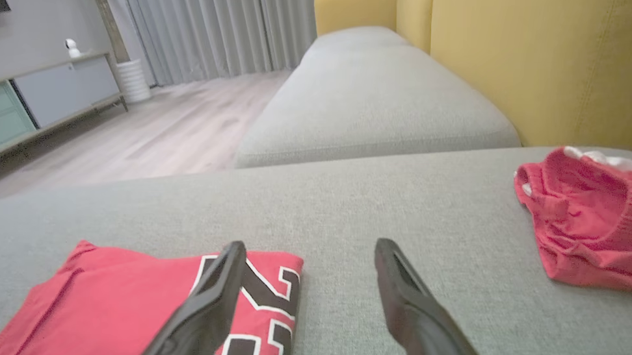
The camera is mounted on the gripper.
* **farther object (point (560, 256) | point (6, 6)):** Point (6, 6)
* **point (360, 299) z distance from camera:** 0.214 m
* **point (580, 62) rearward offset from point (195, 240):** 0.193 m
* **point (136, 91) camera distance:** 3.134 m
